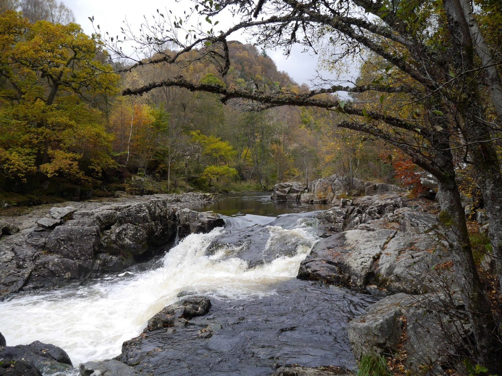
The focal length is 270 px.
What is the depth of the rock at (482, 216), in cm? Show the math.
Endpoints: (481, 208), (481, 225)
Actual size ≈ 40.4 cm
Apparent size = 225 − 208 = 17 px
Distance = focal length × actual size / apparent size = 270 × 40.4 / 17 = 641.6 cm
